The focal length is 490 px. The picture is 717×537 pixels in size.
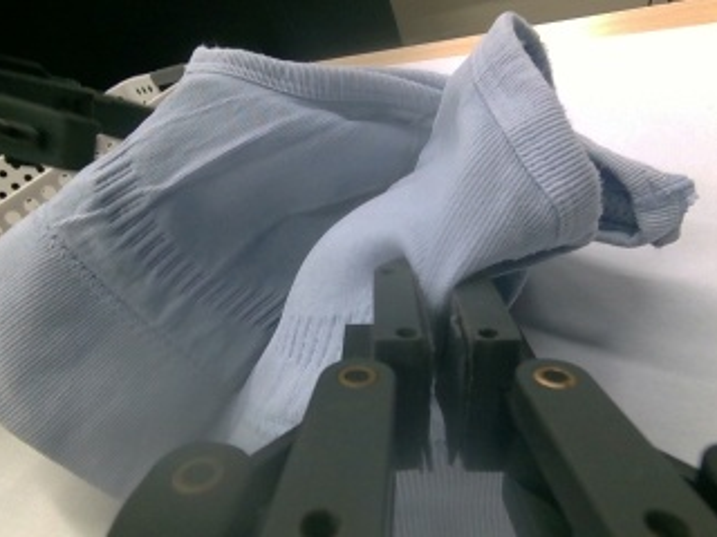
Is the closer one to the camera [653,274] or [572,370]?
[572,370]

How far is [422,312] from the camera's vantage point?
0.09 m

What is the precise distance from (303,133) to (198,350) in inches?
3.45

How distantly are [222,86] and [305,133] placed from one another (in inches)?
1.24

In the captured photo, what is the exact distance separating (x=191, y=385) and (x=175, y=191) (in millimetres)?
72

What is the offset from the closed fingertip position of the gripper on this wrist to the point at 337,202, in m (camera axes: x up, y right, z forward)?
(0.031, -0.022, 0.070)

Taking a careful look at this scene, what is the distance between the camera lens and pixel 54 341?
0.17 m

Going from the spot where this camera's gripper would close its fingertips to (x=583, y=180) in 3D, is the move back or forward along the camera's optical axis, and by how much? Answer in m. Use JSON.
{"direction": "back", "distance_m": 0.018}

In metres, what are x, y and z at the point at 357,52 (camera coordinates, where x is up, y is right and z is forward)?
(0.570, -0.002, 1.281)

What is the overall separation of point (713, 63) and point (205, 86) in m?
0.28

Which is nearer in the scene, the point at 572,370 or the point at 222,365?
the point at 572,370

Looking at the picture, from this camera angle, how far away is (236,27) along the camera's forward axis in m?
1.04

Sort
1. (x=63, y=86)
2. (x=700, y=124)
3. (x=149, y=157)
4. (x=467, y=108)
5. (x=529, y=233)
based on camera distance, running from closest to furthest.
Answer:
(x=529, y=233) → (x=467, y=108) → (x=149, y=157) → (x=700, y=124) → (x=63, y=86)

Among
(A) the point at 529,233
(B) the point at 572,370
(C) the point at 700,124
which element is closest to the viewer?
(B) the point at 572,370

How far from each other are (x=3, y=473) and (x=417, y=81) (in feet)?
0.95

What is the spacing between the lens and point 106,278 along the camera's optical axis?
0.17 m

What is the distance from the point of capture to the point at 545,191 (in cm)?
9.5

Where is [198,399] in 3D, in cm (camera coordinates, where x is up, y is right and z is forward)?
(-4.9, -6.0, 18.6)

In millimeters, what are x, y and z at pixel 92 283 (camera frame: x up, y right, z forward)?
(-5, -89, 168)

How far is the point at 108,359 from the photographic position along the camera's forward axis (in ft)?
0.57

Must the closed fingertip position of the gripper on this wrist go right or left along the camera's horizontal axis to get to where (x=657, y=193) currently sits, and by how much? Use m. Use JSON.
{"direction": "right", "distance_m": 0.072}

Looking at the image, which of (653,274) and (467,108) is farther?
(653,274)

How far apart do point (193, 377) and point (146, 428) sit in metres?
0.03

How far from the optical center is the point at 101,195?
16.7 cm

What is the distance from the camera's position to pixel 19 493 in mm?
250

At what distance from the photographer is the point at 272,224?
18.1 cm

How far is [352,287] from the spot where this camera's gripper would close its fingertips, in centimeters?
3.0
